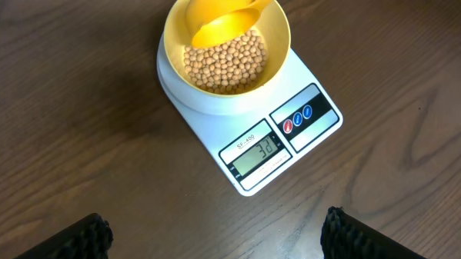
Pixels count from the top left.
required lateral move for the pale yellow bowl @ (272,27) = right
fingertip-to-white scale @ (256,141) distance (centimeters) = 19.5
TCP to the pale yellow bowl @ (272,27) along tool axis (centimeters) = 21.0
